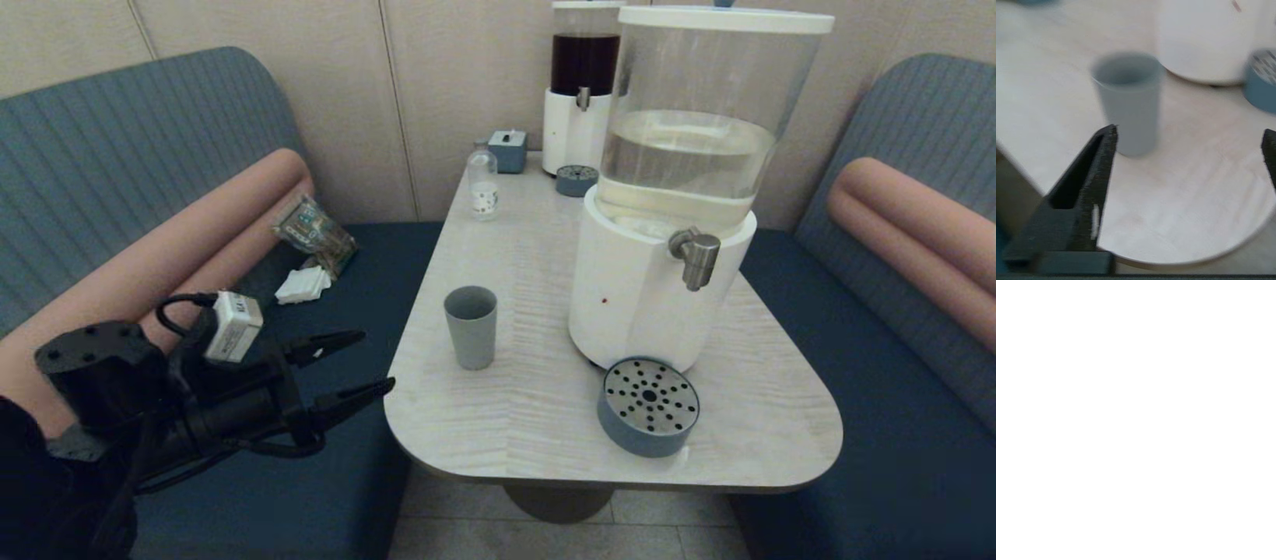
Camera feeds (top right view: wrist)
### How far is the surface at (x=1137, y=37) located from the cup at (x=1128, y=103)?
approx. 466 mm

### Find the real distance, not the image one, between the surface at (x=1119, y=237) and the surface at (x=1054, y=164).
approx. 151 mm

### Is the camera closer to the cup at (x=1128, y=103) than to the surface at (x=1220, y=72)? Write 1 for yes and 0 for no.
1

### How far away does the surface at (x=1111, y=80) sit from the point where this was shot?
approx. 339 mm

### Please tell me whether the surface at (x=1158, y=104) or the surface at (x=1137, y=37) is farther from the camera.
the surface at (x=1137, y=37)

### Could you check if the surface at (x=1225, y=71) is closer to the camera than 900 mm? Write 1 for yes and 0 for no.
1

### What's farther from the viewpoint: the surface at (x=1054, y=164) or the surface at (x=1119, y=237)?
the surface at (x=1054, y=164)

